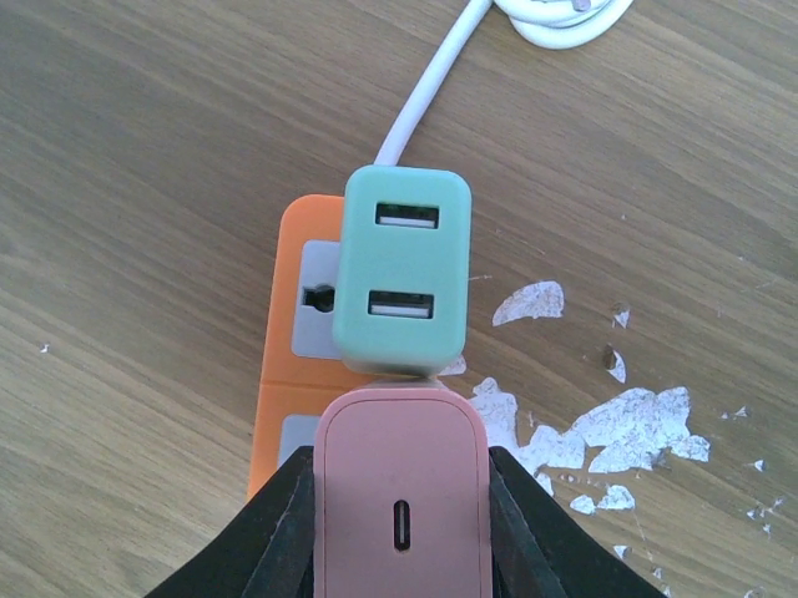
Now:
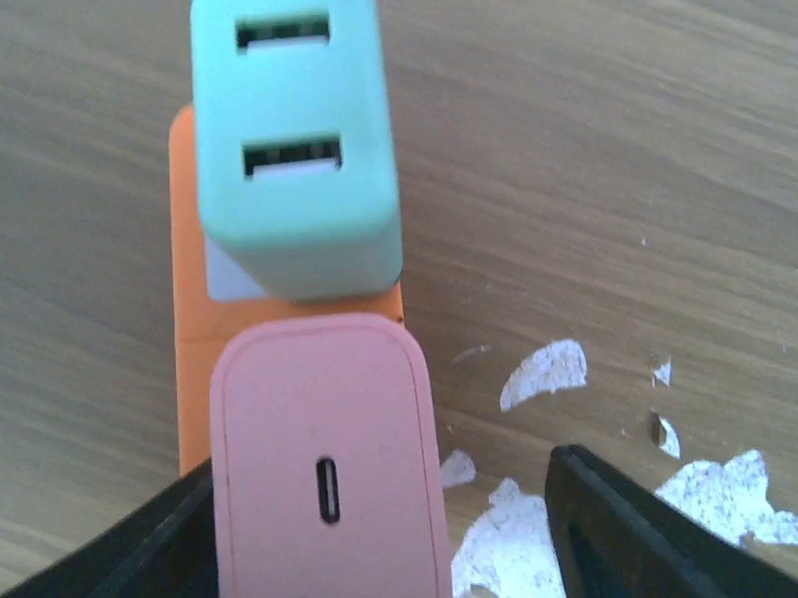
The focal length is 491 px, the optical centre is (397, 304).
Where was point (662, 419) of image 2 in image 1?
[615, 352]
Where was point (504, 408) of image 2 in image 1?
[495, 324]
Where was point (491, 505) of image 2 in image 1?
[474, 394]
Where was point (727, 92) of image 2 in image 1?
[708, 113]
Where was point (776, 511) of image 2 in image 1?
[691, 434]
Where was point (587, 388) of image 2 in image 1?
[562, 319]
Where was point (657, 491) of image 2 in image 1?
[603, 406]
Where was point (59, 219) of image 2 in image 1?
[175, 131]
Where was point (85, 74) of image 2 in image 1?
[210, 24]
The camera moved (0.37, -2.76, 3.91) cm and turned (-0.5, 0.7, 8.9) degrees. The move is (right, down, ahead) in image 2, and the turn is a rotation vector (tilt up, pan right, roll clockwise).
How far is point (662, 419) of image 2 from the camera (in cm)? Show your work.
Same point in image 1: (615, 352)
Lens distortion: small
With the camera's turn undone = (615, 352) rotated by (0.5, -0.7, -8.9) degrees = (612, 314)
Parallax in y = 314 - 419 = -105 px
Pixels from centre = 314 - 304 = 10 px
Depth = (focal length * move down - pixels from centre * move ahead) / parallax = (491 * (-2.76) - 10 * 3.91) / (-105) = (-1355.16 - 39.1) / (-105) = -1394.26 / (-105) = 13.3 cm
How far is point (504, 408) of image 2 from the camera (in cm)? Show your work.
Same point in image 1: (495, 324)
Lens distortion: small
With the camera's turn undone = (495, 324) rotated by (0.5, -0.7, -8.9) degrees = (490, 305)
Parallax in y = 305 - 408 = -103 px
Pixels from centre = 305 - 304 = 1 px
Depth = (focal length * move down - pixels from centre * move ahead) / parallax = (491 * (-2.76) - 1 * 3.91) / (-103) = (-1355.16 - 3.91) / (-103) = -1359.07 / (-103) = 13.2 cm
